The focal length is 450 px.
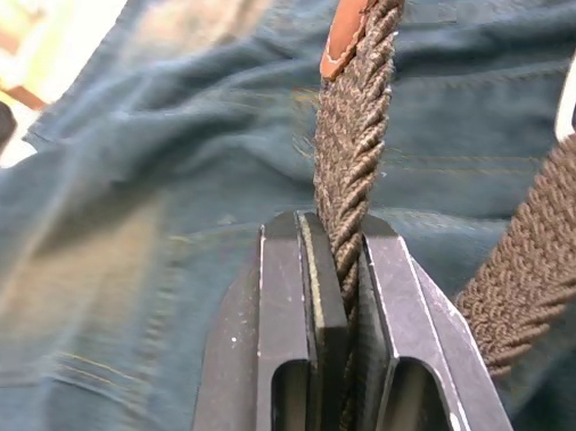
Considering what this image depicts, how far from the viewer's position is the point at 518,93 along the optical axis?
0.19 metres

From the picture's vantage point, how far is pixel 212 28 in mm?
353

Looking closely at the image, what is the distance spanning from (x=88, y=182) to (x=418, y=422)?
0.30 meters

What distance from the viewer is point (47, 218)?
1.095 ft

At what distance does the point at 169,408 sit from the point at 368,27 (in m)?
0.20

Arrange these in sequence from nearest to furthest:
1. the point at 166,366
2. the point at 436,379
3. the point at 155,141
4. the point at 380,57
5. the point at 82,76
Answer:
the point at 436,379
the point at 380,57
the point at 166,366
the point at 155,141
the point at 82,76

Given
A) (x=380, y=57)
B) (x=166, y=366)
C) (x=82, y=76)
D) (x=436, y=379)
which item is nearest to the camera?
(x=436, y=379)

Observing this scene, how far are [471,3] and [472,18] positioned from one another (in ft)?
0.04

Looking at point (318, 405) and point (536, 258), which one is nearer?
point (318, 405)

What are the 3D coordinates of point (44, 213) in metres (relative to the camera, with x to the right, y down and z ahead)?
(-0.183, -0.002, 0.339)

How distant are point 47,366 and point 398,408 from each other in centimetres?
28.1

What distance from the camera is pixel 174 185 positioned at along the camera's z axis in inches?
11.02

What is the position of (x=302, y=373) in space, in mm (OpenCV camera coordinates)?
(2, 21, 59)

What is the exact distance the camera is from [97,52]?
444 mm

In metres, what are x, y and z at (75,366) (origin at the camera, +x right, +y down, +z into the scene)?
(-0.126, 0.090, 0.266)

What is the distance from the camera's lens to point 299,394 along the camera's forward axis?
61 mm

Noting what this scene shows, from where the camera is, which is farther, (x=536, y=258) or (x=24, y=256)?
(x=24, y=256)

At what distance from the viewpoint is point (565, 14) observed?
7.46 inches

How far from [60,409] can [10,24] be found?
1.490ft

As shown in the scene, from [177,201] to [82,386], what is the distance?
0.390ft

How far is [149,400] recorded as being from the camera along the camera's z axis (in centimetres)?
22.5

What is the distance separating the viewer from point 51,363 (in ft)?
0.91

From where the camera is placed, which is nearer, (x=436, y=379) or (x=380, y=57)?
(x=436, y=379)
